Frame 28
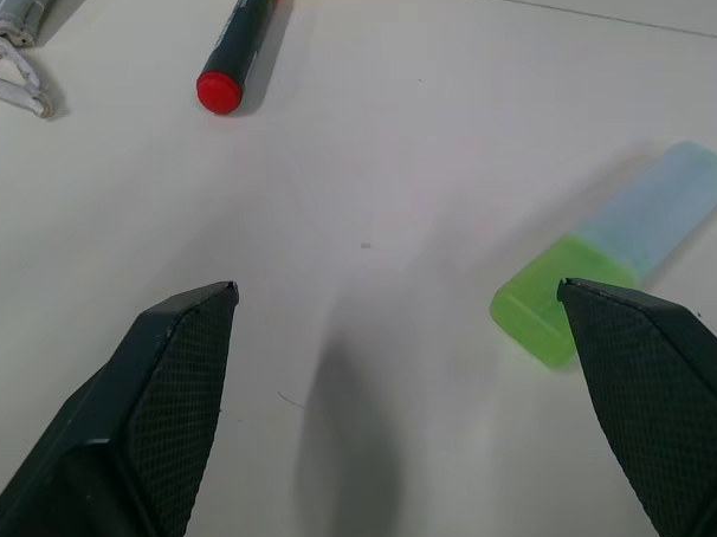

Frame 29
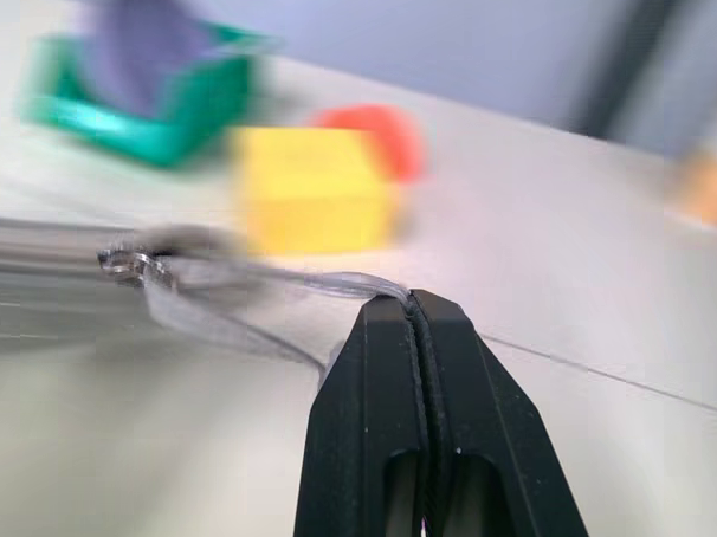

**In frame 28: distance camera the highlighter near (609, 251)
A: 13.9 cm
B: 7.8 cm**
A: 13.9 cm

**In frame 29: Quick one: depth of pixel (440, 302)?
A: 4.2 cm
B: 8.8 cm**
B: 8.8 cm

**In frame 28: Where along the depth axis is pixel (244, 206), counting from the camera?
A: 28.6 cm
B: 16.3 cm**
B: 16.3 cm

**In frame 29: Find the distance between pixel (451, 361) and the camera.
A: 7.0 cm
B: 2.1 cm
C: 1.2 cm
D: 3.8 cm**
A: 7.0 cm

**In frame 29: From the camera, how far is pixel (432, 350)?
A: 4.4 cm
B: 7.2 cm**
B: 7.2 cm

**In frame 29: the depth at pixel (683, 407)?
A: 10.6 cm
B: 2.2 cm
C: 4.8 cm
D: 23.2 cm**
D: 23.2 cm

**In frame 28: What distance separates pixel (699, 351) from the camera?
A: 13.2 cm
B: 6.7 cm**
B: 6.7 cm

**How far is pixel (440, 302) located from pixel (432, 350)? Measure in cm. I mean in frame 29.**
1.8 cm

